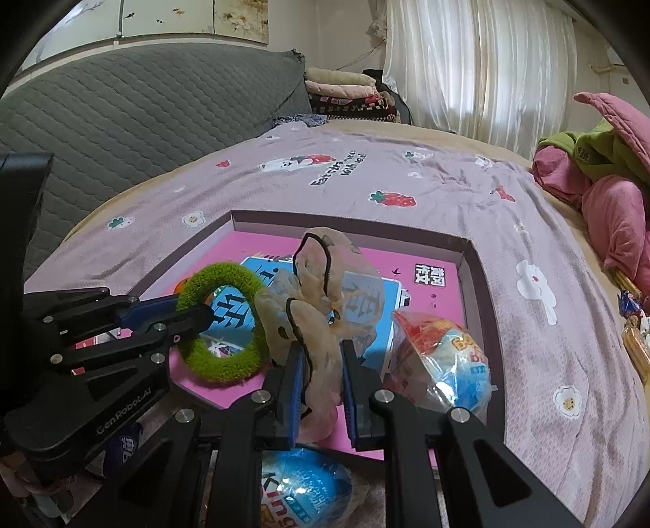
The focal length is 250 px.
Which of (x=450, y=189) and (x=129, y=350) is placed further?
(x=450, y=189)

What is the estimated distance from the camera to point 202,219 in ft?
1.114

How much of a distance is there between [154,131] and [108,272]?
63.2cm

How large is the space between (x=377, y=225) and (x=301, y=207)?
0.480 feet

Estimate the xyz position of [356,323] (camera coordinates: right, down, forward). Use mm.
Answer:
(17, 20, 125)

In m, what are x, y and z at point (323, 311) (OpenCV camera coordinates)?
(0.000, 0.013, 0.123)

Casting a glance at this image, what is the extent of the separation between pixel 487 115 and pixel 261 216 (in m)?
2.671

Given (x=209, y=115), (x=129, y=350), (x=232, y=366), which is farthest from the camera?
(x=209, y=115)

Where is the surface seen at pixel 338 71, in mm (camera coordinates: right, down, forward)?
(116, -1565, 1333)

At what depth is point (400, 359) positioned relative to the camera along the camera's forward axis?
0.405 feet

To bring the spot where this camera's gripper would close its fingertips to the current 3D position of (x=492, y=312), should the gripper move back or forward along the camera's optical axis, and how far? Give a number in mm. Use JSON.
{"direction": "forward", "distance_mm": 23}

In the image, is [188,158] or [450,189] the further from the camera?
[188,158]

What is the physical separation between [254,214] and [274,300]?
213 mm

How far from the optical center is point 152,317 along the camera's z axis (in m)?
0.117

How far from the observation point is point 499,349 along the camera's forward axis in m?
0.126

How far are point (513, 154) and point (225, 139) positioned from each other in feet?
4.762

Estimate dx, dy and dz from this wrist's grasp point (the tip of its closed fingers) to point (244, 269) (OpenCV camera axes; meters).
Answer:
(-0.050, -0.045, 0.022)

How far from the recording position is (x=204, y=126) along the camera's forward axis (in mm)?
765

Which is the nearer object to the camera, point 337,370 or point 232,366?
point 337,370

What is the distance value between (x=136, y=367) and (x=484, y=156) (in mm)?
1028

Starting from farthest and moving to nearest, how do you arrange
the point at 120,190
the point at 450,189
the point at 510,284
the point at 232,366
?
the point at 120,190
the point at 450,189
the point at 510,284
the point at 232,366

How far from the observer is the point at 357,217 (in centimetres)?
33.8

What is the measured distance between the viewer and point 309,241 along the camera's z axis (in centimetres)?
13.6

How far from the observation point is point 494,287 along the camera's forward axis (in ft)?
0.712

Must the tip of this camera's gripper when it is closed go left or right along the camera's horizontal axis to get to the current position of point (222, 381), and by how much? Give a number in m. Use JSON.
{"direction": "left", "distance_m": 0.067}

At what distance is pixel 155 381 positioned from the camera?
0.269 feet

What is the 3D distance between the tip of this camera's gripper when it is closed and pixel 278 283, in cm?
4.5
